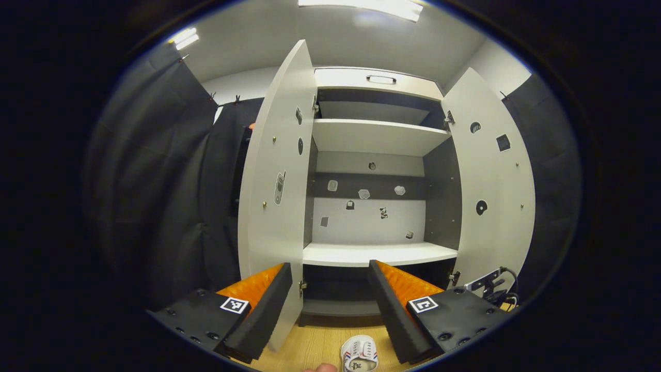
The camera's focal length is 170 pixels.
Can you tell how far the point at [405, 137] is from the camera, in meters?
0.533 m
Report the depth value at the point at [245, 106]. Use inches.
31.6 in
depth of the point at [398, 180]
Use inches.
26.5 in
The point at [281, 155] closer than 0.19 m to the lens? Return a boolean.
false
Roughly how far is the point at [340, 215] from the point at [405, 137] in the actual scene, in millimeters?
429 mm
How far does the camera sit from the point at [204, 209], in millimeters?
685 mm
